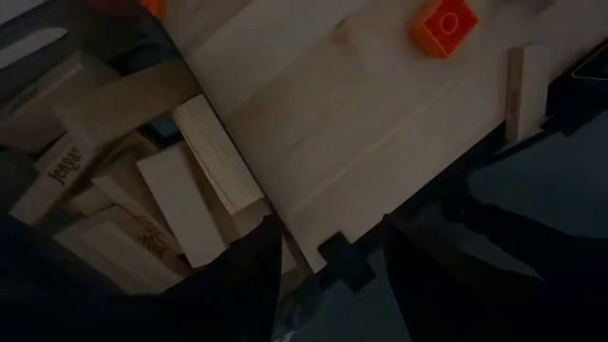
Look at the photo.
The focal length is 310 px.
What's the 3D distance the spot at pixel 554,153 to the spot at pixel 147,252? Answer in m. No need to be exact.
0.35
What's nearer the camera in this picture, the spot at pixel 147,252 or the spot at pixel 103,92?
spot at pixel 103,92
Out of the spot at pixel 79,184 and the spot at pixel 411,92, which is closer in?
spot at pixel 79,184
